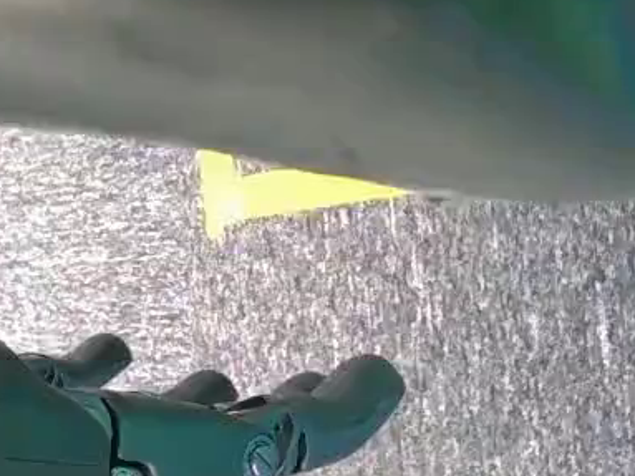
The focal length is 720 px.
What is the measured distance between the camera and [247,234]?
0.904 meters

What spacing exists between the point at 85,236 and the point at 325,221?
0.427 m

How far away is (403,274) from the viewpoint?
0.794 meters

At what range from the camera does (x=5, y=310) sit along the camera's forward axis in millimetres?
1165

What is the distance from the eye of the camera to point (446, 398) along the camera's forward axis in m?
0.770

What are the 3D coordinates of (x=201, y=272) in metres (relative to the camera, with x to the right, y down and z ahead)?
(-0.155, 0.046, 0.942)

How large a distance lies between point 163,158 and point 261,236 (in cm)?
20.5

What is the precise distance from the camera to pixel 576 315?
706mm

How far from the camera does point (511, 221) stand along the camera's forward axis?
0.738 meters

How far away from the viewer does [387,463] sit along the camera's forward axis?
0.802 m

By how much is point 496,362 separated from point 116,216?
0.569 meters

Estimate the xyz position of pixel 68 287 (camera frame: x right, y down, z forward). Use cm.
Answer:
(-38.9, 7.8, 108.2)

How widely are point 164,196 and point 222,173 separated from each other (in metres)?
0.105

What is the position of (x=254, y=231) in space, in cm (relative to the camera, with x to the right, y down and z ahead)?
(-8.1, -0.9, 89.7)

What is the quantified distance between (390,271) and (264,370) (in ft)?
0.683

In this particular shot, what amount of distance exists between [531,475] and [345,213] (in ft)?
1.055

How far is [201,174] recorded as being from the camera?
3.111 feet

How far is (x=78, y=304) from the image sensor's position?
1.068 metres
